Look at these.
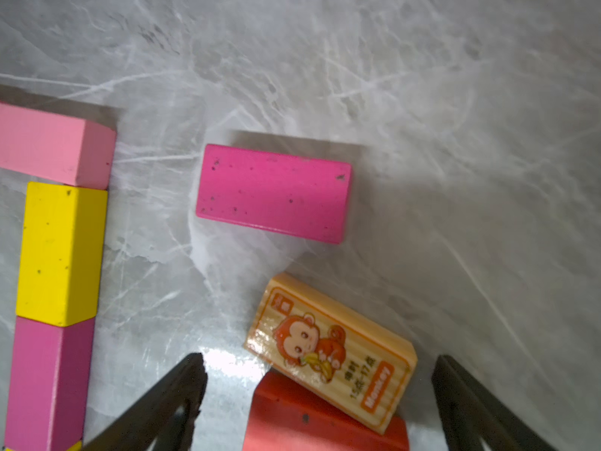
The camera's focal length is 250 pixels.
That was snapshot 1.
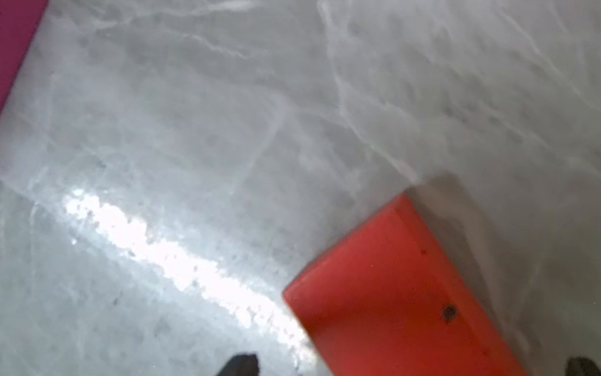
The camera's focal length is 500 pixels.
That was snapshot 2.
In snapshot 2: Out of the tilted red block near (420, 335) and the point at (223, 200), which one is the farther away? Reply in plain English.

The more distant is the point at (223, 200).

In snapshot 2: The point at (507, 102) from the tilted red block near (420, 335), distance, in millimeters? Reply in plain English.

I'd say 48 mm.

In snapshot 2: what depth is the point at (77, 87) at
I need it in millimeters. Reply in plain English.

Its depth is about 132 mm.

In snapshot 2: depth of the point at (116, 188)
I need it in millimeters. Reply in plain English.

About 133 mm.

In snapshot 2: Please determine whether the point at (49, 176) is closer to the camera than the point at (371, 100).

no

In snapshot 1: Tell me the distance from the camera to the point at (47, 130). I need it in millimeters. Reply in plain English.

Around 126 mm.

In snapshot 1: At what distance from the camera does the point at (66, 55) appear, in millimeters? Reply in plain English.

It's 144 mm away.

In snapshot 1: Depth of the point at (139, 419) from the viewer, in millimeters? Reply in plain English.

Roughly 68 mm from the viewpoint.

